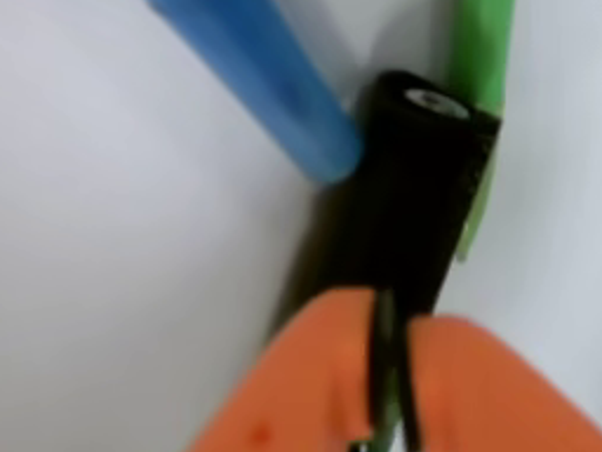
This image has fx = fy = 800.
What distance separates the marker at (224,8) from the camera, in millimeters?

It's about 81 mm away.

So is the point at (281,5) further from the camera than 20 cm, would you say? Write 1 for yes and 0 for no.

0

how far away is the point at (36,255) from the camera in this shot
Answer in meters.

Estimated at 0.094 m.

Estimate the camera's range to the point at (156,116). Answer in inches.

It's 3.7 in away.

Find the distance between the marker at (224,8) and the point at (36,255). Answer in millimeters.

The distance is about 34 mm.

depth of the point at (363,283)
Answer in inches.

Looks like 4.3 in.

